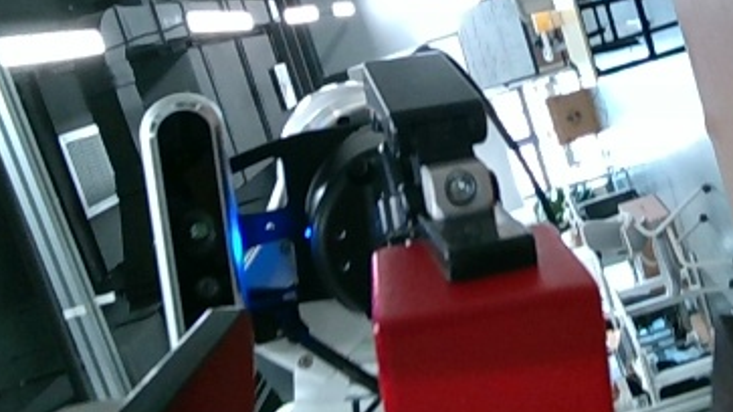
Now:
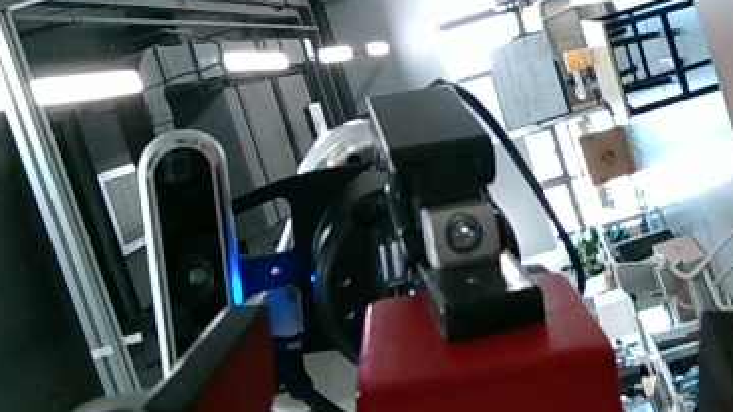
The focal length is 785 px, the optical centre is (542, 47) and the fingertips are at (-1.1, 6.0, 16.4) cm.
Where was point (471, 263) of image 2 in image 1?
[468, 214]
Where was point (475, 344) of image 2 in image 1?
[475, 284]
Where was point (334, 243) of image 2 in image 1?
[329, 199]
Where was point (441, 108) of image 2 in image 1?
[435, 73]
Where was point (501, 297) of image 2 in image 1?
[496, 244]
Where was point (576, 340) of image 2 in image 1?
[565, 279]
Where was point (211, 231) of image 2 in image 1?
[211, 189]
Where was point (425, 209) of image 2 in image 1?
[424, 166]
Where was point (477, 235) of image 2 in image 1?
[473, 189]
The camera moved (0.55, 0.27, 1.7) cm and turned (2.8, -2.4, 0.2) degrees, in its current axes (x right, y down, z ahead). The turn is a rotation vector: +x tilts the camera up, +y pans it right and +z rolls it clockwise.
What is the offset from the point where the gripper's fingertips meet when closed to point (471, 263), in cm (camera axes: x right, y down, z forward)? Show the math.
Same point in image 1: (468, 214)
Lens distortion: small
With the camera's turn undone = (468, 214) rotated by (-2.8, 2.4, -0.2) degrees = (501, 254)
Shift in x = 501 − 471 = 30 px
Pixels from centre = 501 − 542 = -41 px
Depth = (focal length × move right − pixels from centre × move ahead) ÷ shift = (785 × 0.55 − (-41) × 1.7) ÷ 30 = (431.75 − (-69.7)) ÷ 30 = 501.45 ÷ 30 = 16.7 cm
Right of the camera = (x − centre x) × depth ÷ focal length = (471 − 542) × 16.7 ÷ 785 = -1.5 cm
Down from the camera = (y − centre y) × depth ÷ focal length = (263 − 47) × 16.7 ÷ 785 = 4.6 cm
Offset = (right, down, depth) − fingertips = (-1.5, 4.6, 16.7) − (-1.1, 6.0, 16.4) = (-0.4, -1.4, 0.3) cm
Between the fingers? maybe
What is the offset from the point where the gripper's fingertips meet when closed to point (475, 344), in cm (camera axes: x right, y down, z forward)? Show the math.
Same point in image 1: (475, 284)
Lens distortion: small
With the camera's turn undone = (475, 284) rotated by (-2.8, 2.4, -0.2) degrees = (508, 326)
Shift in x = 508 − 475 = 33 px
Pixels from centre = 508 − 542 = -34 px
Depth = (focal length × move right − pixels from centre × move ahead) ÷ shift = (785 × 0.55 − (-34) × 1.7) ÷ 33 = (431.75 − (-57.8)) ÷ 33 = 489.55 ÷ 33 = 14.8 cm
Right of the camera = (x − centre x) × depth ÷ focal length = (475 − 542) × 14.8 ÷ 785 = -1.3 cm
Down from the camera = (y − centre y) × depth ÷ focal length = (344 − 47) × 14.8 ÷ 785 = 5.6 cm
Offset = (right, down, depth) − fingertips = (-1.3, 5.6, 14.8) − (-1.1, 6.0, 16.4) = (-0.2, -0.4, -1.6) cm
Between the fingers? yes
